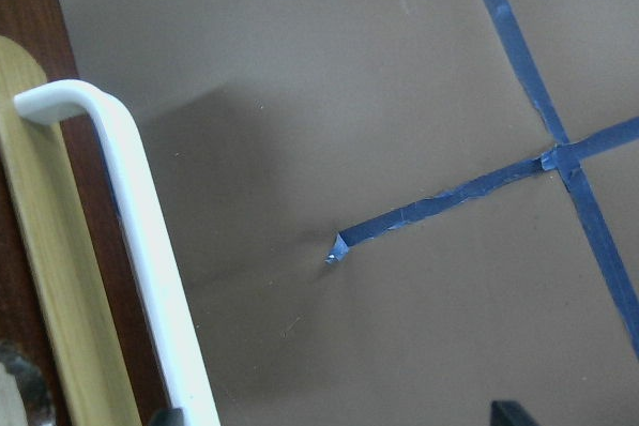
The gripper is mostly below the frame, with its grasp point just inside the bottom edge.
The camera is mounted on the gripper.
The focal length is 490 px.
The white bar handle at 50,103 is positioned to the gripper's left.
